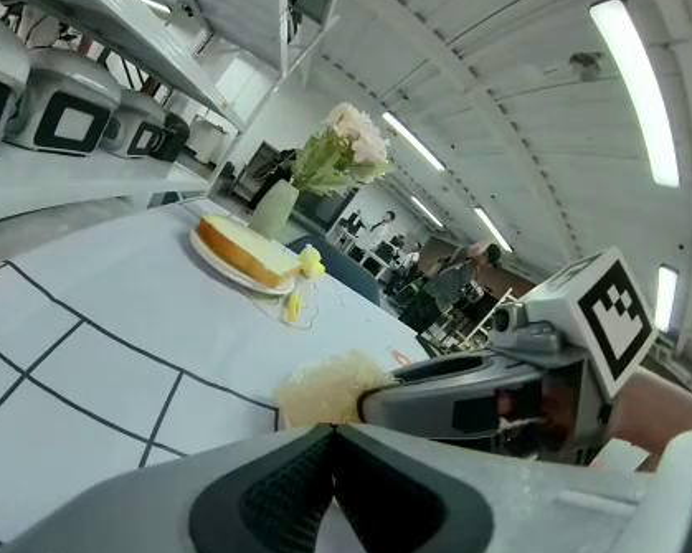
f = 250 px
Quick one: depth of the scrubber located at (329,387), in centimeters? Its depth is about 14.5 centimeters.
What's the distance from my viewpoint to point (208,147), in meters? That's 3.868 meters.
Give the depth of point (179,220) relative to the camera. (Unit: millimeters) It's roughly 305 millimeters from the lens.
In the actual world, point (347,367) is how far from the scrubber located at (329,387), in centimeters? Somewhere around 1.7 centimeters.
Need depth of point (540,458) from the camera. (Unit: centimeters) Roughly 11.4 centimeters from the viewpoint.
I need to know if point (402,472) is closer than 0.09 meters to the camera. Yes
